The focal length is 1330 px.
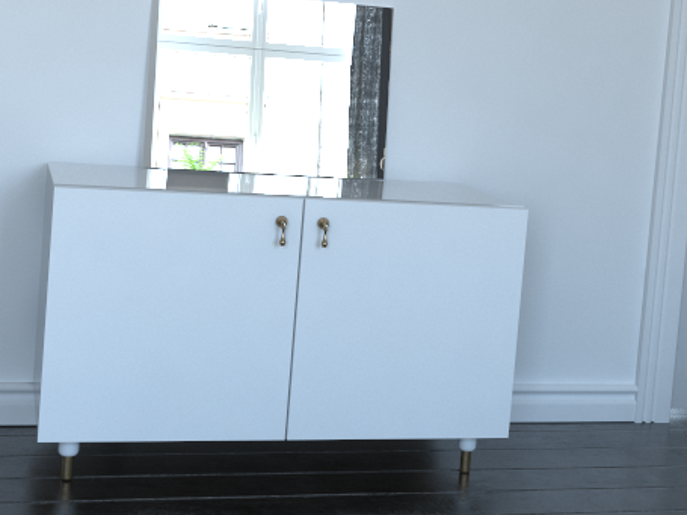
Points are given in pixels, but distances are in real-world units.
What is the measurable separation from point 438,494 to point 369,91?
117cm

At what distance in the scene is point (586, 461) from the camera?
3.81 m

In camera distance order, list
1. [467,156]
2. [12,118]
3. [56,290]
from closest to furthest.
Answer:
[56,290] < [12,118] < [467,156]

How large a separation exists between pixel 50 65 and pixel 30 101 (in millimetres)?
112

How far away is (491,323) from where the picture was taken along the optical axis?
3.49 meters

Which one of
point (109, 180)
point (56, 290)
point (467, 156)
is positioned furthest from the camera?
point (109, 180)

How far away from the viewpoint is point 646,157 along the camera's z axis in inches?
163

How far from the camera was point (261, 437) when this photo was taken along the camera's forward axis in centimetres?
339

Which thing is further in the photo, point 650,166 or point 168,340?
point 650,166

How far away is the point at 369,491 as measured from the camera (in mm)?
3433

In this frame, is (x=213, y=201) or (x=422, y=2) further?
(x=422, y=2)

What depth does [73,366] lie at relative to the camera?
3.25m

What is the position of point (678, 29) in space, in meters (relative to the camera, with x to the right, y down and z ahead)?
(1.05, -0.71, 4.06)

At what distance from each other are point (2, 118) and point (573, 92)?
5.52 feet

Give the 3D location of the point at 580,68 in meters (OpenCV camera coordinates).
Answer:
(0.73, -0.58, 4.03)

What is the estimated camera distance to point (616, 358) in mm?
4228

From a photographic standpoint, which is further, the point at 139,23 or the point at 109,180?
the point at 109,180

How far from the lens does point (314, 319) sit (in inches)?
133

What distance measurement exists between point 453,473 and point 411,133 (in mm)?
999

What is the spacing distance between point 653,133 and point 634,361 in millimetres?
731

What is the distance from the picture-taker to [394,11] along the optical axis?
12.7ft

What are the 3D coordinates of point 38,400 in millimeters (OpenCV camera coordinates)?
(-741, 345, 3341)

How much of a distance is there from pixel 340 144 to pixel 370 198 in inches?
132
